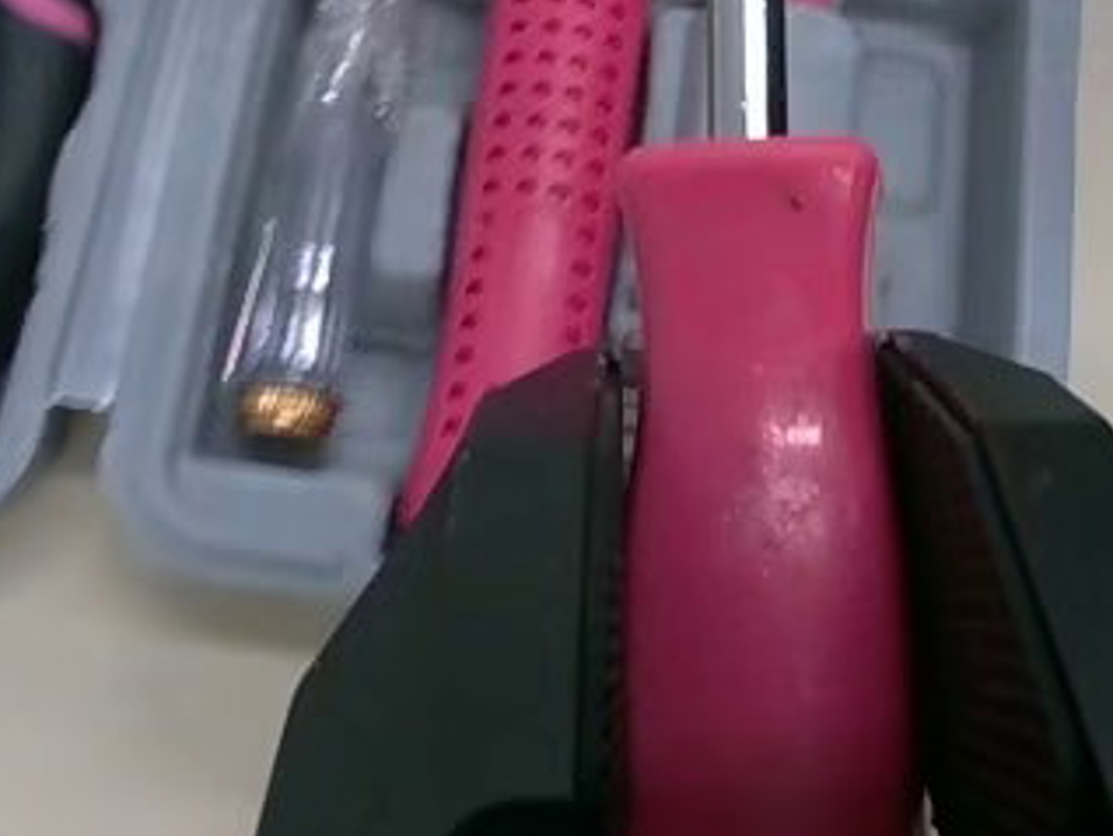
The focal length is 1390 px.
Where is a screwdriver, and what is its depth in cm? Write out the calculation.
Pixel: (313, 243)
Edge pixels: (310, 24), (410, 43)
Span in the image = √((410 - 310)² + (43 - 24)²) = 102 px
Actual span ≈ 1.4 cm
Depth = focal length × actual span / span in the image = 1390 × 1.4 / 102 = 19.1 cm
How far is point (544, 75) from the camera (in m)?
0.187
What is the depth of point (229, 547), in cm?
16.2
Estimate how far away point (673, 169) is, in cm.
9.1
